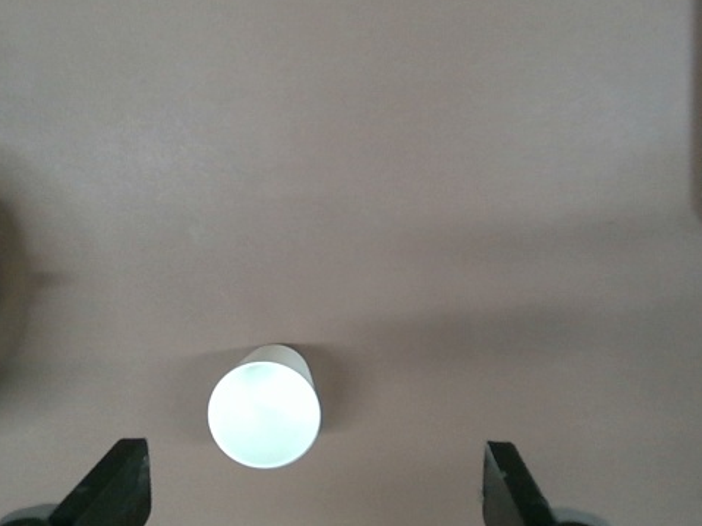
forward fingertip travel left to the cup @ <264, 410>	22.0 cm
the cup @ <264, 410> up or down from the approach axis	down
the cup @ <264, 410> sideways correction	5.0 cm left
